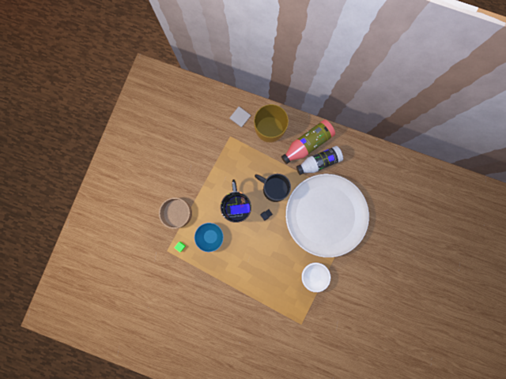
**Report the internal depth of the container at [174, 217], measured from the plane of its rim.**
About 4 cm

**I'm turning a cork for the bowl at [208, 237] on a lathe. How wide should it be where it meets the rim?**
About 8 cm

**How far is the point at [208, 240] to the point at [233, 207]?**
About 13 cm

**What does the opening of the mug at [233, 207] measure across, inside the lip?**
About 8 cm

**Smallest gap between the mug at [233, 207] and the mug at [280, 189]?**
About 5 cm

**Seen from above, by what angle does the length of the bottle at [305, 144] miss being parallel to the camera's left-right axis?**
About 36 deg

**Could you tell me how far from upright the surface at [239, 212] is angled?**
About 90 deg

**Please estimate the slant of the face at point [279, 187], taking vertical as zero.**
About 90 deg

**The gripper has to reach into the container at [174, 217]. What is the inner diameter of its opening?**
About 8 cm

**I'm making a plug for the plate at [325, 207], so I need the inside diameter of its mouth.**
About 24 cm

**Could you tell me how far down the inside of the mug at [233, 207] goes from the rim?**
About 11 cm

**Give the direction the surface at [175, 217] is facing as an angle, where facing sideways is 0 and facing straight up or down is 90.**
About 90 deg

